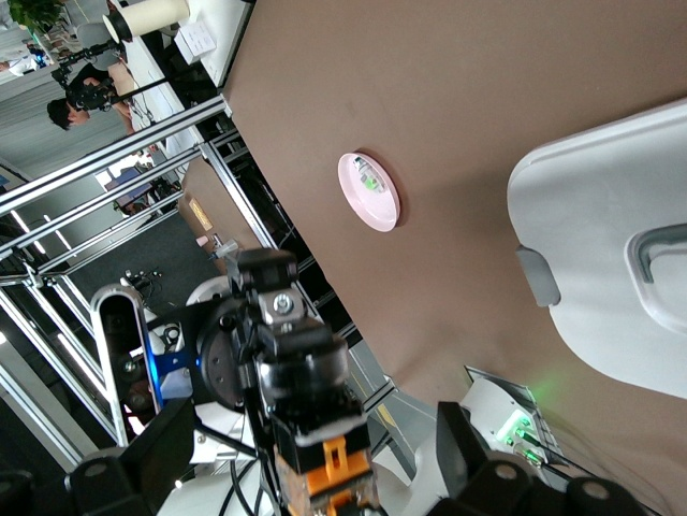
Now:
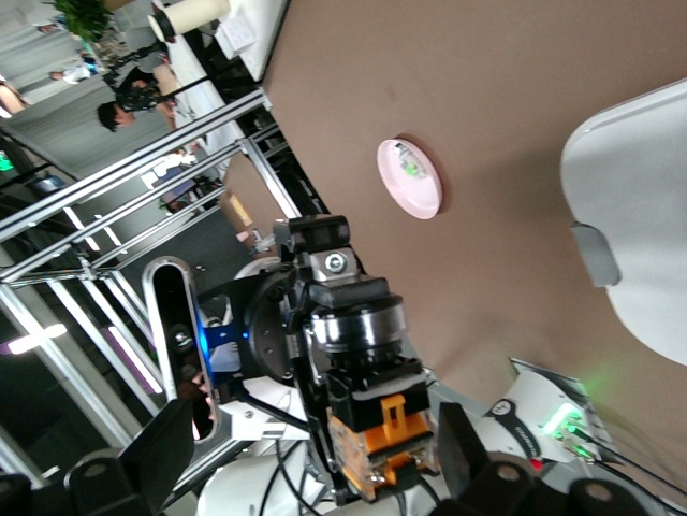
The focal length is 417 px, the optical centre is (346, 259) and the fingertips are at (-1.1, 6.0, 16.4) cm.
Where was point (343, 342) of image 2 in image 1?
[287, 386]
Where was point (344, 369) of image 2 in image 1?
[288, 412]
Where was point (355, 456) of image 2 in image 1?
[298, 496]
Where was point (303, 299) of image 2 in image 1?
[251, 336]
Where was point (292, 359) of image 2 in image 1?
[243, 389]
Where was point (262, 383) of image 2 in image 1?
[215, 408]
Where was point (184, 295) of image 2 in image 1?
[133, 322]
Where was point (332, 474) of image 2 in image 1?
[280, 506]
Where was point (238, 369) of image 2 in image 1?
[190, 394]
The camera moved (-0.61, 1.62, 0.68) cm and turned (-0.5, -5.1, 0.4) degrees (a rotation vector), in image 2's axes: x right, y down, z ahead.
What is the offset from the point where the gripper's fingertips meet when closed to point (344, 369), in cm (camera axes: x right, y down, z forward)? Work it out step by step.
Match in image 1: (288, 412)
Lens distortion: small
With the camera's turn undone = (288, 412) rotated by (0.5, 5.1, -0.4) degrees = (327, 407)
Shift in y = 407 - 369 = 38 px
Pixels from centre = 407 - 259 = 148 px
Depth = (focal length · move down - pixels from centre · move ahead) / shift = (417 · 1.62 - 148 · 0.68) / 38 = (675.54 - 100.64) / 38 = 574.9 / 38 = 15.1 cm
Right of the camera = (x - centre x) · depth / focal length = (344 - 346) · 15.1 / 417 = -0.1 cm
Down from the camera = (y - centre y) · depth / focal length = (369 - 259) · 15.1 / 417 = 4.0 cm
Offset = (right, down, depth) - fingertips = (-0.1, 4.0, 15.1) - (-1.1, 6.0, 16.4) = (1.0, -2.0, -1.3) cm
Would the fingertips close on that exact spot? no
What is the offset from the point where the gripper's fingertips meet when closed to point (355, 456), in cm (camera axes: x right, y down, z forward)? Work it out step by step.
Match in image 1: (298, 496)
Lens distortion: small
With the camera's turn undone = (298, 496) rotated by (0.5, 5.1, -0.4) degrees = (337, 490)
Shift in y = 490 - 456 = 34 px
Pixels from centre = 490 - 259 = 231 px
Depth = (focal length · move down - pixels from centre · move ahead) / shift = (417 · 1.62 - 231 · 0.68) / 34 = (675.54 - 157.08) / 34 = 518.46 / 34 = 15.2 cm
Right of the camera = (x - centre x) · depth / focal length = (355 - 346) · 15.2 / 417 = 0.3 cm
Down from the camera = (y - centre y) · depth / focal length = (456 - 259) · 15.2 / 417 = 7.2 cm
Offset = (right, down, depth) - fingertips = (0.3, 7.2, 15.2) - (-1.1, 6.0, 16.4) = (1.4, 1.2, -1.2) cm
Would the fingertips close on that exact spot? maybe
